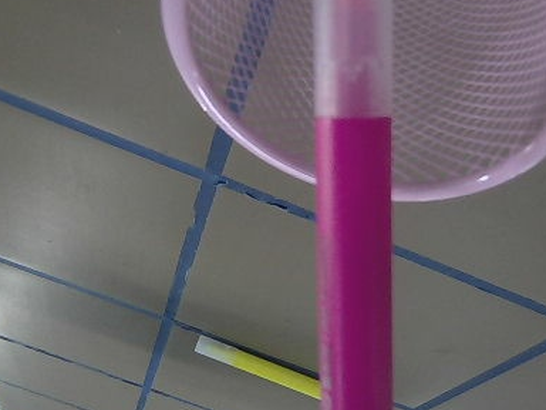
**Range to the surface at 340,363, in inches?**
Looks like 5.3 inches.

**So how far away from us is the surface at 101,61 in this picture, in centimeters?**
The surface at 101,61 sits about 31.4 centimeters away.

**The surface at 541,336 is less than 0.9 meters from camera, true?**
Yes.

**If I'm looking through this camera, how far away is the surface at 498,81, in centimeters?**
The depth is 16.6 centimeters.

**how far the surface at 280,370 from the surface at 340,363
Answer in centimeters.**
~46.1 centimeters

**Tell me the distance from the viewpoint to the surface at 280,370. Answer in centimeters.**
I'd estimate 58.1 centimeters.

